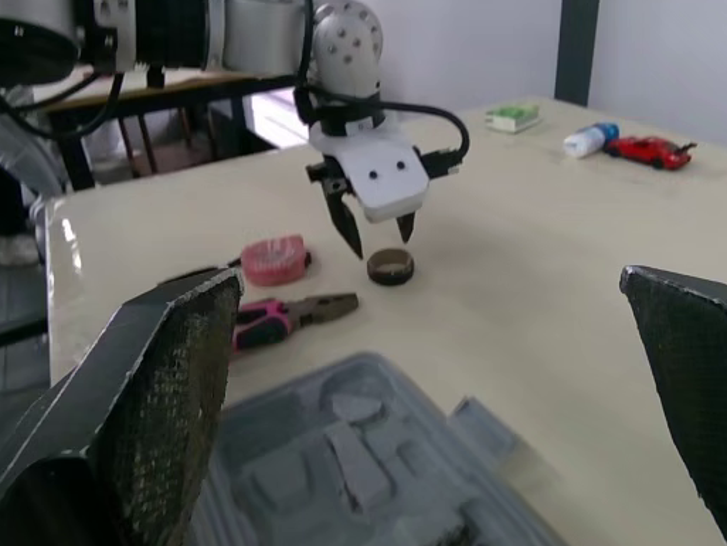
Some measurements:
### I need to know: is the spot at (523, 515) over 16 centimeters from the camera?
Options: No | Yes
Yes

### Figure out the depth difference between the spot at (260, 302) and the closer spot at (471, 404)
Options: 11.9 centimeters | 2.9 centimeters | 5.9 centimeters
11.9 centimeters

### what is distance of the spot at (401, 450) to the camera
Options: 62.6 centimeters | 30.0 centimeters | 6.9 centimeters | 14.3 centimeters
30.0 centimeters

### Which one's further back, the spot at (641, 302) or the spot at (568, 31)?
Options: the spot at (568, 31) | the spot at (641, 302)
the spot at (568, 31)

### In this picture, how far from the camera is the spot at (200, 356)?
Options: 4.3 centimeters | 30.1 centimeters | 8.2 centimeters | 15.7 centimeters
8.2 centimeters

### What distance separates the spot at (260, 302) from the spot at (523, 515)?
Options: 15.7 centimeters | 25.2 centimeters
25.2 centimeters

